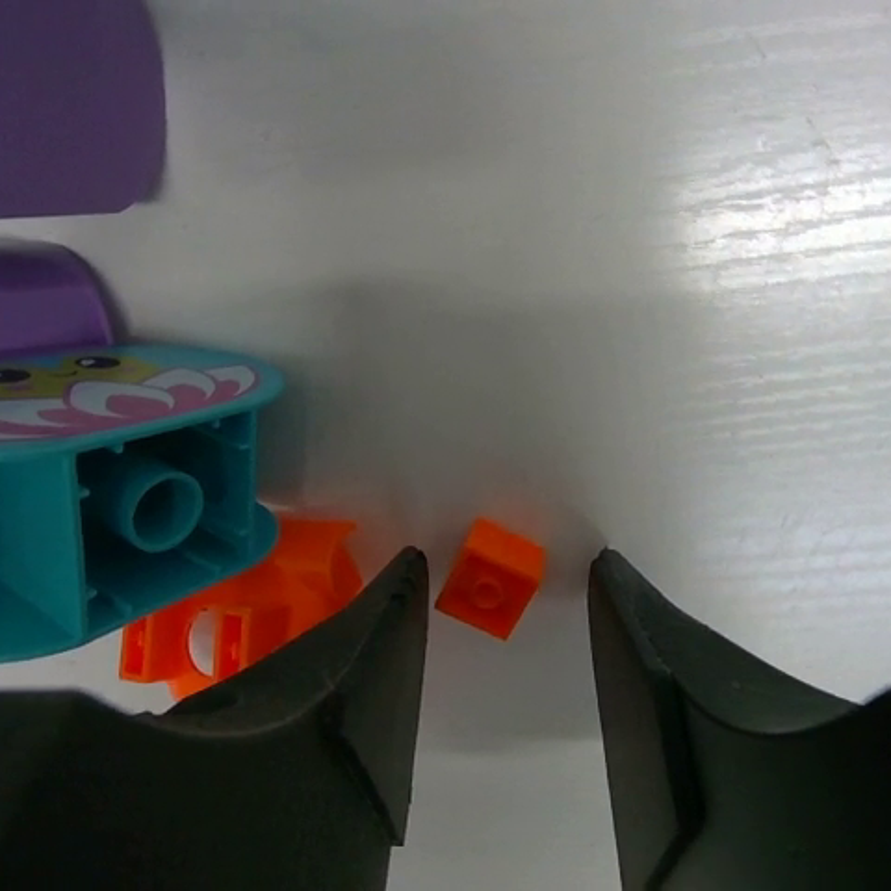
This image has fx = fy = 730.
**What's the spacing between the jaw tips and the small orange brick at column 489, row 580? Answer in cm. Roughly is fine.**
The separation between the fingertips and the small orange brick at column 489, row 580 measures 1 cm.

